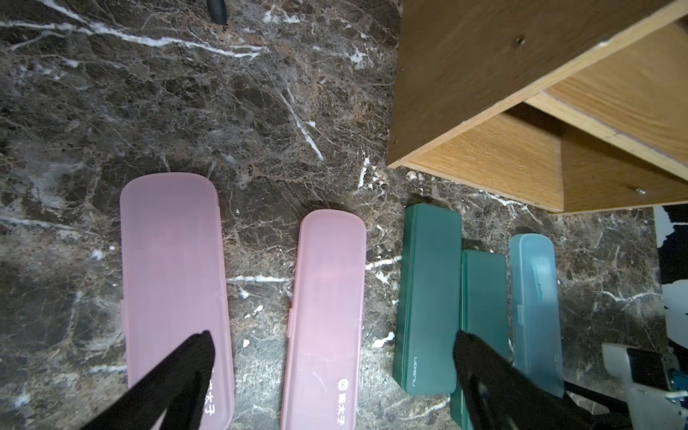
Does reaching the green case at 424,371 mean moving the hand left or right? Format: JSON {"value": "right"}
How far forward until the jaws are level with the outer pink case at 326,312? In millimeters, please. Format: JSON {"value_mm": 110}
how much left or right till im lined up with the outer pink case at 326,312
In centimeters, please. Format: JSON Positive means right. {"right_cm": -1.2}
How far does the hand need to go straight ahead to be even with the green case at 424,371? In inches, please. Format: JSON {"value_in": 3.7}
